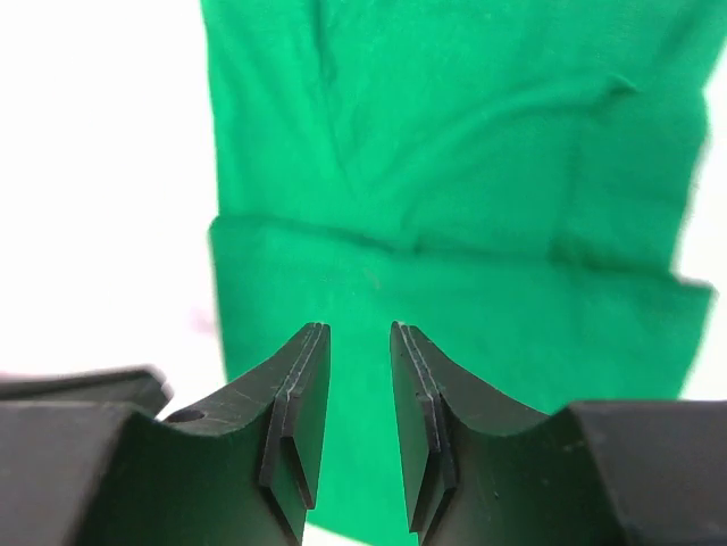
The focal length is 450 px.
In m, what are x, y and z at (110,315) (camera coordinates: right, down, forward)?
(-0.189, 0.033, 0.335)

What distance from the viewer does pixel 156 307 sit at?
0.317m

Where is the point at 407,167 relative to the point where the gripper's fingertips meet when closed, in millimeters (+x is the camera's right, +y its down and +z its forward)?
(27, -73, 86)

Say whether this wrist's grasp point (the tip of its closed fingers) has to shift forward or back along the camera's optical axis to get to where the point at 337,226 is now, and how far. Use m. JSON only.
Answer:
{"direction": "forward", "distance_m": 0.106}

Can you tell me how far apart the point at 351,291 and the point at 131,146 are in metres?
0.174

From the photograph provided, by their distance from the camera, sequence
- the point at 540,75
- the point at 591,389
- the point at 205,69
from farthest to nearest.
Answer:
1. the point at 205,69
2. the point at 591,389
3. the point at 540,75

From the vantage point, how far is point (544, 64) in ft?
0.670

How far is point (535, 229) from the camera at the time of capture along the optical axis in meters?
0.220

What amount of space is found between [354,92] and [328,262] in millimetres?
94

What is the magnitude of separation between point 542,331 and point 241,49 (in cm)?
22.4

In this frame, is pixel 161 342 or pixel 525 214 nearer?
pixel 525 214

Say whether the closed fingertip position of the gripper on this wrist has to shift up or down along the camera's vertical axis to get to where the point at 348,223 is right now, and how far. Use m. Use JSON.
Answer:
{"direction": "up", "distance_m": 0.046}

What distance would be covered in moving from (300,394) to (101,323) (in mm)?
317

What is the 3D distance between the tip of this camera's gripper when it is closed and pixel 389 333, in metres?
0.115

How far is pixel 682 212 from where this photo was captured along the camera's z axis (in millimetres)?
200

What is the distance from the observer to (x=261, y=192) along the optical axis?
26.6 centimetres

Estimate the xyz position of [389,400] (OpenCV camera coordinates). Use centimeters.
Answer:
(1.7, 7.9, 27.2)

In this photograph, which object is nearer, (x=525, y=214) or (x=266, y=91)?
(x=525, y=214)

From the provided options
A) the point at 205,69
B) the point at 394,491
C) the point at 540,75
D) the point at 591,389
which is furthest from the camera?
the point at 394,491

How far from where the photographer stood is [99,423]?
3.2cm

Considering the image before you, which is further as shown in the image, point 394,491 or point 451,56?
point 394,491

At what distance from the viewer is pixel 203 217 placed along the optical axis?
0.285 m

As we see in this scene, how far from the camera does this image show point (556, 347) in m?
0.231

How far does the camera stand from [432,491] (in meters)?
0.068

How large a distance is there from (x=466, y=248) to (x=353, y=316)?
3.08 inches

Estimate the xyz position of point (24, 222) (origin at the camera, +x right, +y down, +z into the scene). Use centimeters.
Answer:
(-25.9, -3.8, 34.0)

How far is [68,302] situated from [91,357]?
0.156 feet
